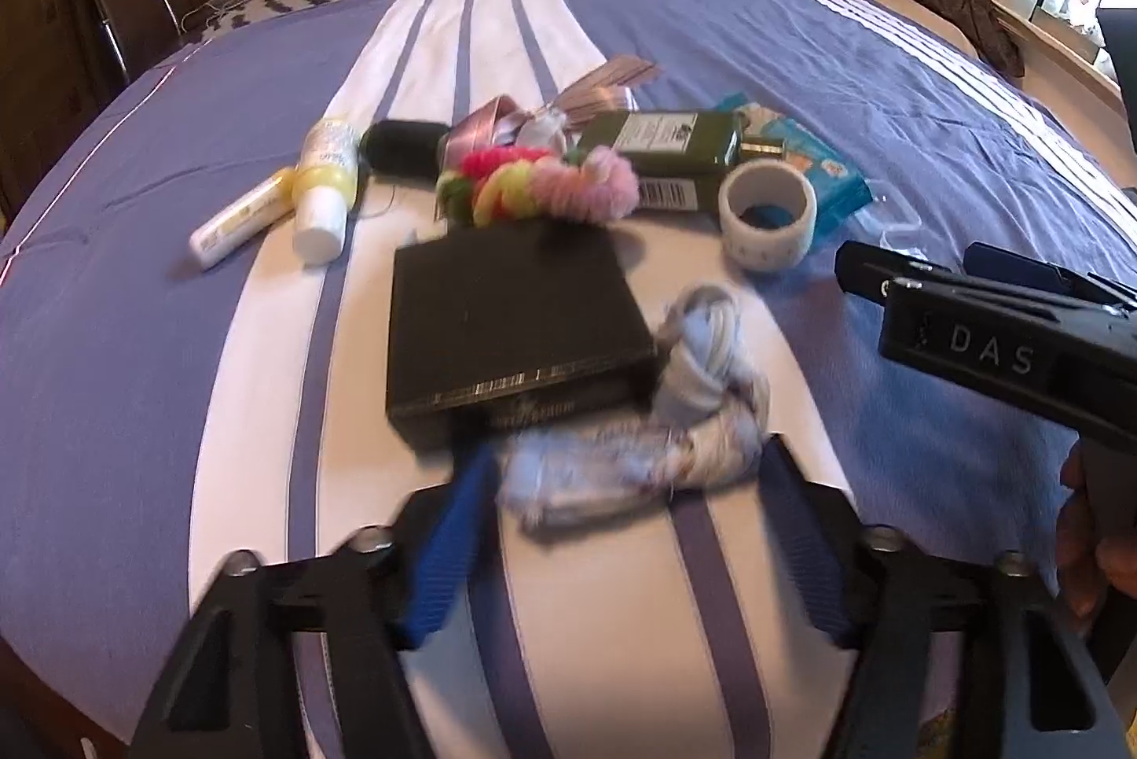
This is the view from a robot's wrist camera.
If each half of the frame held a separate inventory, which half's inventory, left or right, would contain the white tube?
=> Left.
Sorting the yellow-white bottle at (328, 191) and the crumpled pale-blue wrapper by pixel row counted from the top, largest first, which ends up first in the list: the crumpled pale-blue wrapper or the yellow-white bottle at (328, 191)?
=> The crumpled pale-blue wrapper.
To make 'the crumpled pale-blue wrapper is ___ the camera than the yellow-white bottle at (328, 191)' true, which would you put in the blank, farther from or closer to?
=> Closer to.
If the image is turned a quarter turn counterclockwise, does the yellow-white bottle at (328, 191) end up lower or higher than the crumpled pale-blue wrapper?
=> Lower.
Going straight to the crumpled pale-blue wrapper from the yellow-white bottle at (328, 191), does the wrist move toward the image's left or right side?
=> Right.
